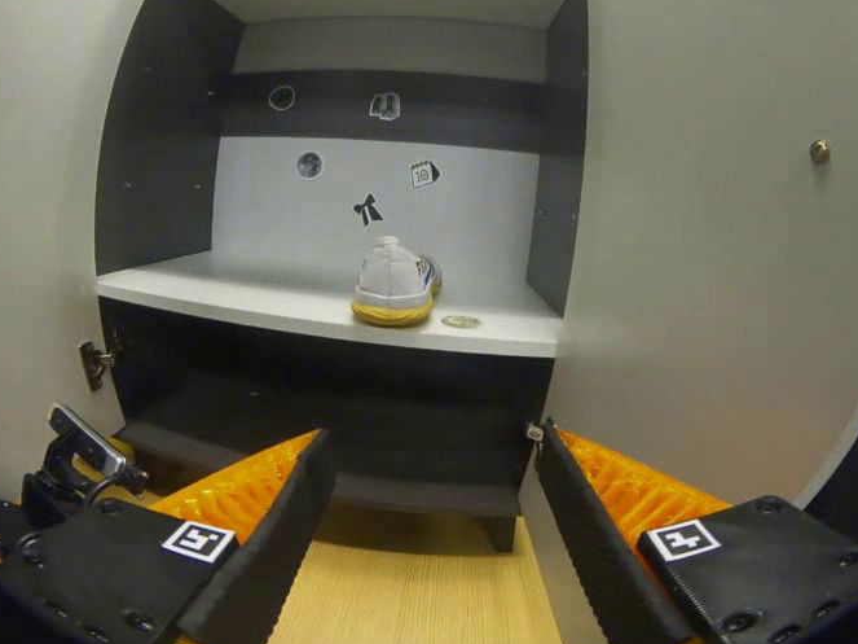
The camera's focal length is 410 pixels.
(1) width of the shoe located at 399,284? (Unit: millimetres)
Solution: Approximately 64mm
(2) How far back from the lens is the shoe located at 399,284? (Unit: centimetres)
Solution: Approximately 32.2cm
